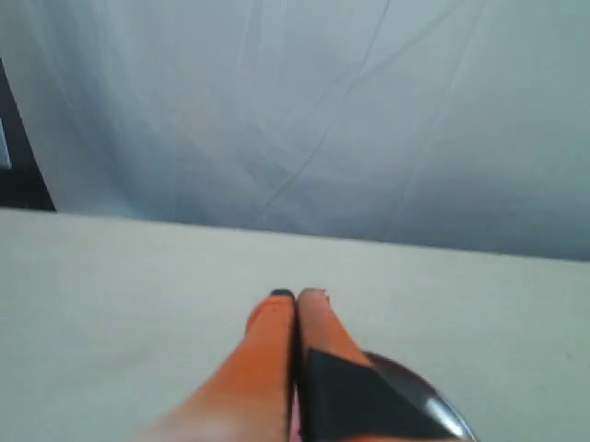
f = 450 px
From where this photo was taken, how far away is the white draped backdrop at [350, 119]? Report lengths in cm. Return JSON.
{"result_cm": 73.9}
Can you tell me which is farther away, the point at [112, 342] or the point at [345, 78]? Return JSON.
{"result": "point at [345, 78]"}
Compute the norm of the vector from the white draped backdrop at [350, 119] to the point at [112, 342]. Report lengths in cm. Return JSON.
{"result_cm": 47.3}
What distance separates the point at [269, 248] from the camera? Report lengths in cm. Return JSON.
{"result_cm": 67.3}
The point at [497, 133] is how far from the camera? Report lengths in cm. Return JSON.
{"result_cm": 76.9}
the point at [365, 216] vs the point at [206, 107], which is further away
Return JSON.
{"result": "point at [365, 216]"}
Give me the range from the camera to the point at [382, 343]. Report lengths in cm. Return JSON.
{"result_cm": 58.5}
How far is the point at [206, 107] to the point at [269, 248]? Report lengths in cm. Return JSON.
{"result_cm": 24.2}
